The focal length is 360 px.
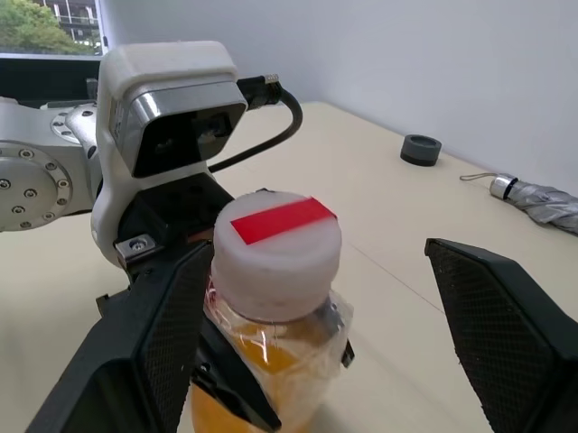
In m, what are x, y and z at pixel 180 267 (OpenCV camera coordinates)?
(-0.023, 0.011, 0.079)

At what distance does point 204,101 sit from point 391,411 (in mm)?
229

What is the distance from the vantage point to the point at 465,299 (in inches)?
3.29

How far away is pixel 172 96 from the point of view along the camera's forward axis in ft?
0.401

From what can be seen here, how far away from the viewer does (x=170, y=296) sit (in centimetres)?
7.0

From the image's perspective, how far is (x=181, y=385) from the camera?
0.073 m

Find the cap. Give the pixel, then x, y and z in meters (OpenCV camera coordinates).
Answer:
(275, 242), at (-0.003, 0.008, 0.109)

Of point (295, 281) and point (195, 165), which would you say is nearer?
point (295, 281)

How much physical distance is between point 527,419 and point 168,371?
0.216 ft

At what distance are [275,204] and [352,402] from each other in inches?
7.19

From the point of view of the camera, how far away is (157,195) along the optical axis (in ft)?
0.541

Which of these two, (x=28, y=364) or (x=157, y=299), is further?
(x=28, y=364)

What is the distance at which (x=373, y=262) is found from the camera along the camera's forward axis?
376mm

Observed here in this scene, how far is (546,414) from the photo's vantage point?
60 mm

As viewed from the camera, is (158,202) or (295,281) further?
(158,202)

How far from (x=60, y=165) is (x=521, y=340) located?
0.220 meters

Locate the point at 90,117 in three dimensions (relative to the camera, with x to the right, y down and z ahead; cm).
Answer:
(-11.4, -5.9, 20.8)

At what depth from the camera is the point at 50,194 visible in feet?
0.657
